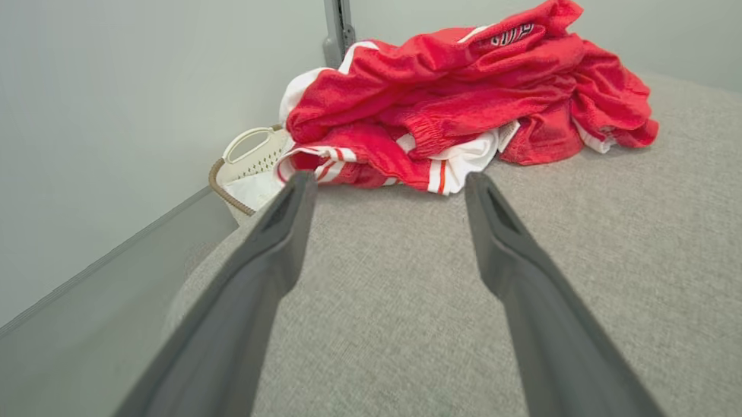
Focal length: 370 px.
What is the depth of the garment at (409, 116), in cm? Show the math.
Real span ≈ 26.3 cm
Endpoints: (294, 144), (622, 66)
Span in the image = sqrt((622 - 294)^2 + (144 - 66)^2) = 337 px
Depth = focal length * real span / span in the image = 370 * 26.3 / 337 = 28.9 cm
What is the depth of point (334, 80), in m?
0.264
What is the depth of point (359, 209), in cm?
27.0
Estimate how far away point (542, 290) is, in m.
0.069
